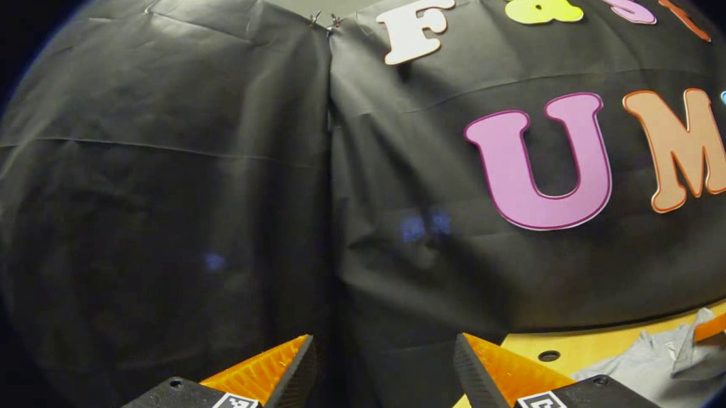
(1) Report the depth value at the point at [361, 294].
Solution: 69.8 cm
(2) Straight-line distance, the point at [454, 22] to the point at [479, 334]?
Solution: 108.1 cm
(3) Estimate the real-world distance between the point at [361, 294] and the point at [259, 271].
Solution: 30.7 cm
